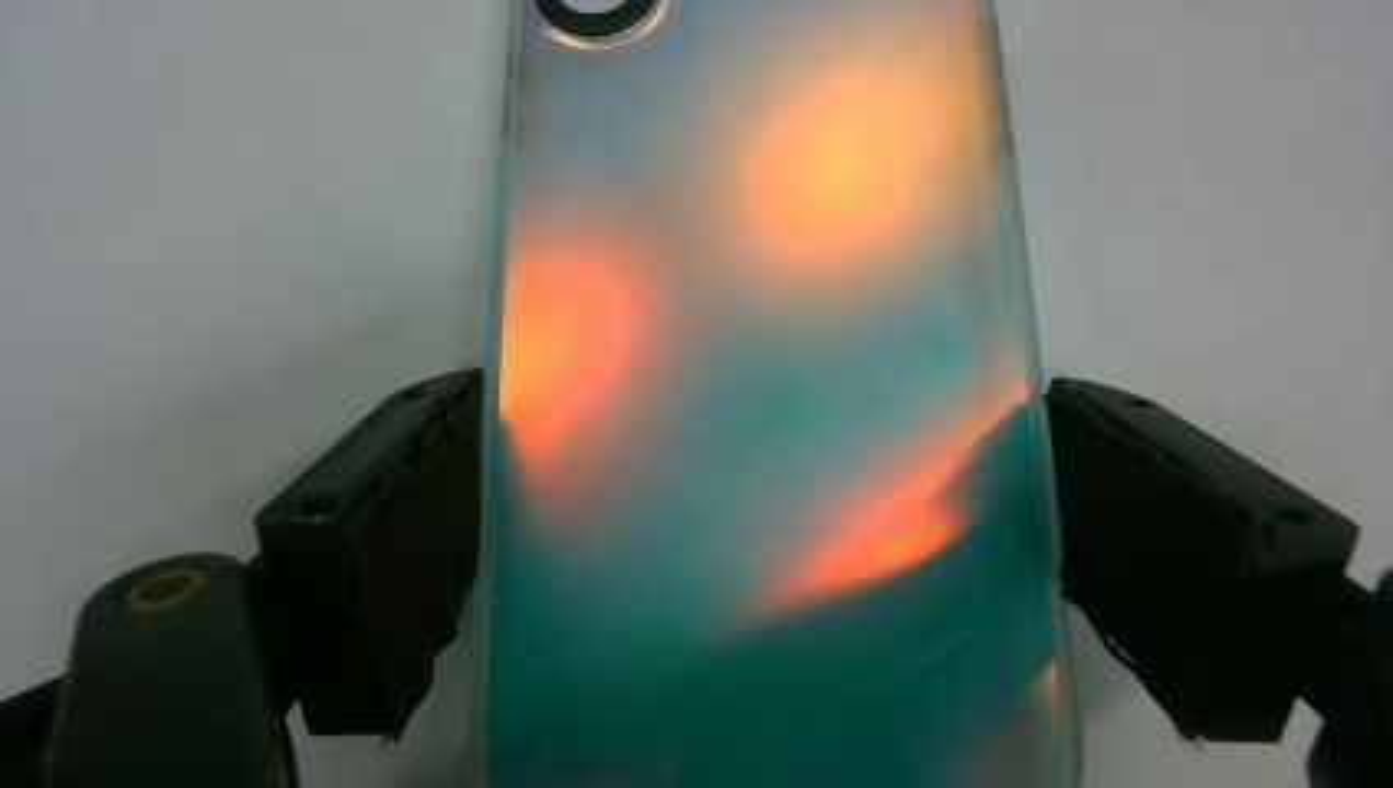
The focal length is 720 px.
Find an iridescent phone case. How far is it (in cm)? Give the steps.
Pixel: (767, 615)
Edge pixels: (494, 394), (1033, 394)
Size in pixels = 1033 - 494 = 539 px
Real size ~ 6.6 cm
Distance = focal length * real size / size in pixels = 720 * 6.6 / 539 = 8.8 cm
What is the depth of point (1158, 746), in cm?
8.6
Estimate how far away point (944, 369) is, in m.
0.087
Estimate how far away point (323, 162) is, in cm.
11.4
